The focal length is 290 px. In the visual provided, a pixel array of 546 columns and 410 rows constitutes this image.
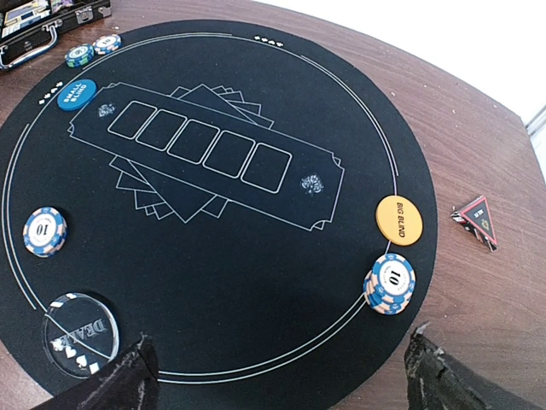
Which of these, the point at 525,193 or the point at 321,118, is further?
the point at 525,193

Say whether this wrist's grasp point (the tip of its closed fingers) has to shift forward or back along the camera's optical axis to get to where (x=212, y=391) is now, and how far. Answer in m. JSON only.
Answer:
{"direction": "forward", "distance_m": 0.067}

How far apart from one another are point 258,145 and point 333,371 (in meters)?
0.20

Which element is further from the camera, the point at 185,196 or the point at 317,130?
the point at 317,130

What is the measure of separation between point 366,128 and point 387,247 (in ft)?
0.44

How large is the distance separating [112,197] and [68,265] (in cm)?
6.6

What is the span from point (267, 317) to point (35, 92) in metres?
0.36

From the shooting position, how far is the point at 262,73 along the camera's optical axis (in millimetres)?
314

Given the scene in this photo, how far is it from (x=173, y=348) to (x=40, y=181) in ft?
0.62

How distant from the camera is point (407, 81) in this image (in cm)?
37.4

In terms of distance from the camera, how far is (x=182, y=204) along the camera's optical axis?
0.22 metres

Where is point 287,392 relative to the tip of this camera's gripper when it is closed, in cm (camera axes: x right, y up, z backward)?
(0.6, -7.3, -7.5)

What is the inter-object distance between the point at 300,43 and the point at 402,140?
0.20 metres

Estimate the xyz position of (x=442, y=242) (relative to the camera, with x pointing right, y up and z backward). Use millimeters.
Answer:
(161, -38, -249)

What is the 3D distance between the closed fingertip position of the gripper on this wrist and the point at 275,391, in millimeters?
103

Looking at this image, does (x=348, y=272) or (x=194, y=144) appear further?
(x=194, y=144)

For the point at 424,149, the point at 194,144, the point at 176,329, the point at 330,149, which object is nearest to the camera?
the point at 176,329

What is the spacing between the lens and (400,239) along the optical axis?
236 mm

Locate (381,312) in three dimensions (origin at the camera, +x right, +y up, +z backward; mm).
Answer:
(79, -82, -199)

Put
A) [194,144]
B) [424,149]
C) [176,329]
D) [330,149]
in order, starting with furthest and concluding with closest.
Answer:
[424,149] → [330,149] → [194,144] → [176,329]

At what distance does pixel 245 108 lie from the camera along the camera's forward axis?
0.921ft

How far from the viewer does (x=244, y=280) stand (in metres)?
0.20

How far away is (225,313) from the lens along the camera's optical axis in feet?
0.61

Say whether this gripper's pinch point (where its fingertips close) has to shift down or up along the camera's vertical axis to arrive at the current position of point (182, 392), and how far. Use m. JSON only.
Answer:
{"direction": "down", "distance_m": 0.069}

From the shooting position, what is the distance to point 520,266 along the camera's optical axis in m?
0.25

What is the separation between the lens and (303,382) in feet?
0.56

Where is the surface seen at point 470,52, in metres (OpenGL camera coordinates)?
(0.345, 0.268, -0.389)
